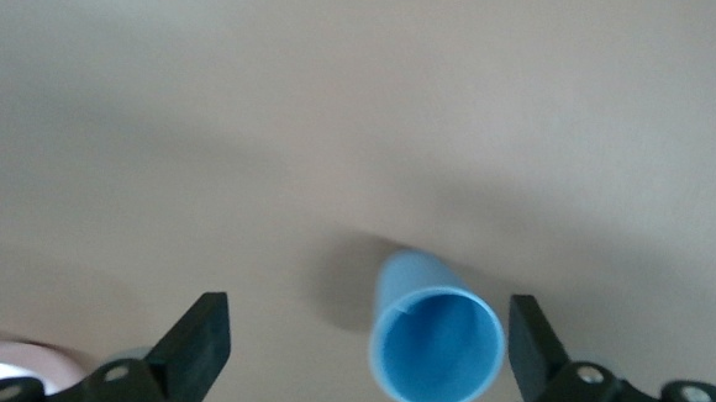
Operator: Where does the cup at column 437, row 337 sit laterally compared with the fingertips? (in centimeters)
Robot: Right: 3.9 cm
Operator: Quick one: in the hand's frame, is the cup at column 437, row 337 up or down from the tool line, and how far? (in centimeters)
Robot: Down: 10.2 cm
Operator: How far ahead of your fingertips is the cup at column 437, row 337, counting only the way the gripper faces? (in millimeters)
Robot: 187 mm
